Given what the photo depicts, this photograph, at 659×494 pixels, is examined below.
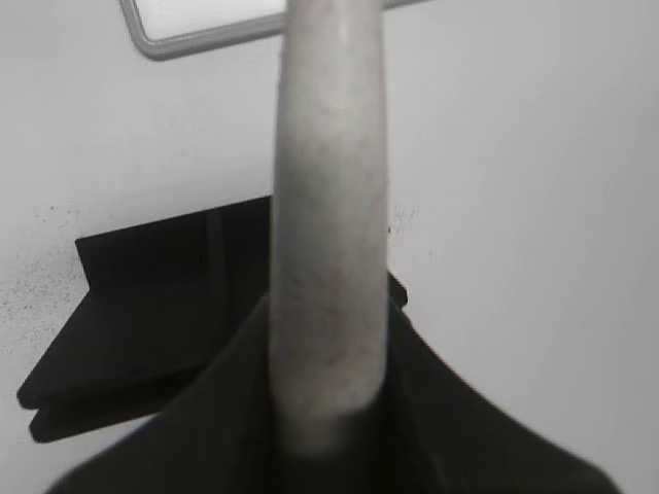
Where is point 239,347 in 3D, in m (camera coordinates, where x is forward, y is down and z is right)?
(0.095, 0.022, -0.017)

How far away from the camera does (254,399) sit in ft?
0.26

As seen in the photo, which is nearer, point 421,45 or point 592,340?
point 421,45

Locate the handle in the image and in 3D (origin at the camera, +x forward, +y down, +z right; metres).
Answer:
(326,237), at (0.084, 0.002, -0.001)

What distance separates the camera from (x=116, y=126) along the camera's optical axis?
28.4 cm

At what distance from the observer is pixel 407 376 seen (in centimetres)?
8.3

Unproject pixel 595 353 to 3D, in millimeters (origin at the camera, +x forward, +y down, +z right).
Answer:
(372, 92, 193)

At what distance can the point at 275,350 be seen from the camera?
90 millimetres

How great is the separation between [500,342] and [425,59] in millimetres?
199

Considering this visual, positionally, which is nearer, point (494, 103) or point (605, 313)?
point (494, 103)

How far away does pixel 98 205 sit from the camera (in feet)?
0.96

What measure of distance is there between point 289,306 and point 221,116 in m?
0.23

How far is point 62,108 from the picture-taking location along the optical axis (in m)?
0.28

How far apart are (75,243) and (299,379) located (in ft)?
0.82

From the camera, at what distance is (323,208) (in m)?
0.08

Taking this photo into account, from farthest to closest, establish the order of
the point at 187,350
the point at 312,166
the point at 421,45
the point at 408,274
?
the point at 408,274 > the point at 421,45 > the point at 187,350 > the point at 312,166

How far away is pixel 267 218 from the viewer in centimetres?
30.9

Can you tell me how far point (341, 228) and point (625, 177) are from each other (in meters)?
0.33
